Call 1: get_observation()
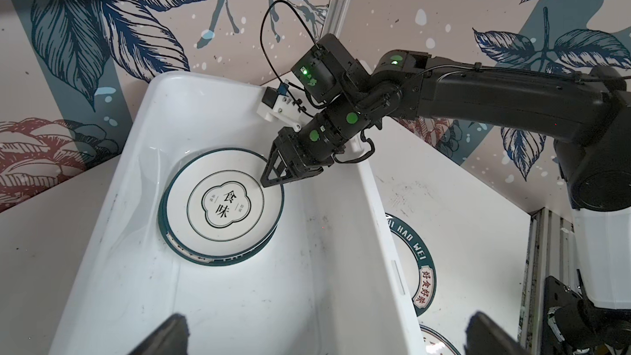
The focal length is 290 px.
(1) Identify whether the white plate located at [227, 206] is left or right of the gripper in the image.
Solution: left
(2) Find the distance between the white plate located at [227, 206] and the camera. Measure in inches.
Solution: 18.9 inches
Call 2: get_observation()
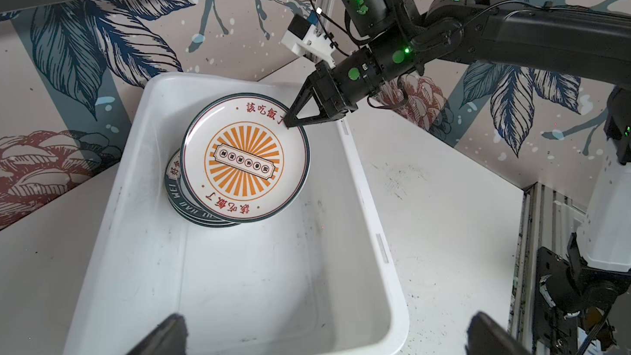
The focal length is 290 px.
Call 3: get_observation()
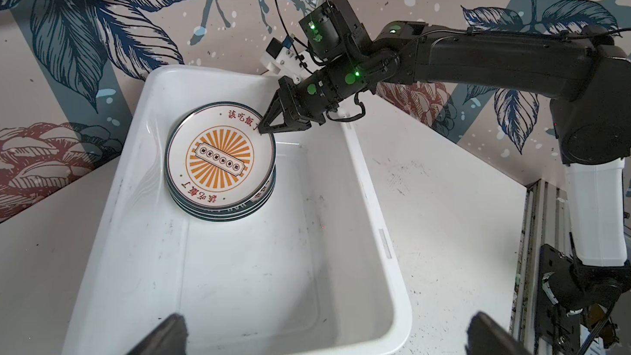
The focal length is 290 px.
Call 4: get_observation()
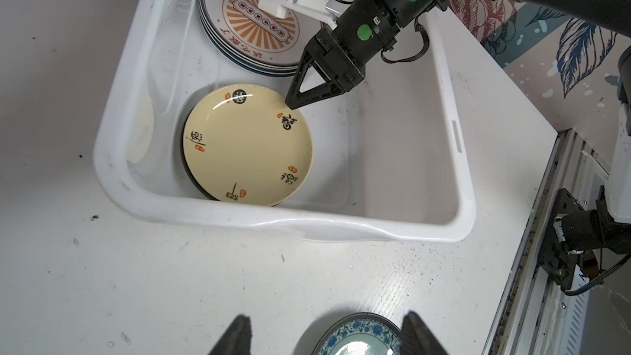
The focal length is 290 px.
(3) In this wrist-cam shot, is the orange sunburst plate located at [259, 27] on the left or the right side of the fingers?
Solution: left
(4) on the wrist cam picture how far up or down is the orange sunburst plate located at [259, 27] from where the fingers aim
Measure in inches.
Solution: 2.3 inches up
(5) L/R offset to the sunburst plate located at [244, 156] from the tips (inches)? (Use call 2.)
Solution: 4.5 inches to the left
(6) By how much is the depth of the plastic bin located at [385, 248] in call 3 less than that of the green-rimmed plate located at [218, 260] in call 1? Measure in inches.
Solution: 2.3 inches
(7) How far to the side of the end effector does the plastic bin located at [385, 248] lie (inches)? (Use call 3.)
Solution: 3.0 inches to the right
